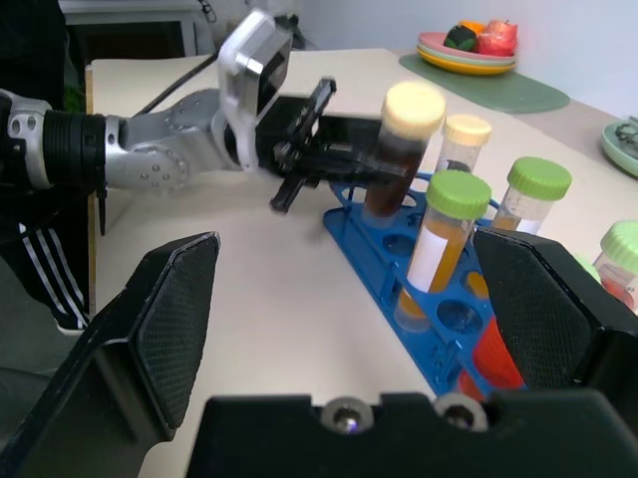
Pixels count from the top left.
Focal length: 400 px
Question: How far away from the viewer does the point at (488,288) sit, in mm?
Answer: Estimated at 97 millimeters.

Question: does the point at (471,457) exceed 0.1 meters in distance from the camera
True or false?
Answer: false

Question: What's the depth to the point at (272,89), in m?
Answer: Approximately 0.255 meters.

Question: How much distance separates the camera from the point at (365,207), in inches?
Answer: The camera is 11.7 inches from the point at (365,207).

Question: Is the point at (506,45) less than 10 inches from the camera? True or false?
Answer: false

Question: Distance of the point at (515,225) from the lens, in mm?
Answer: Its depth is about 250 millimeters.

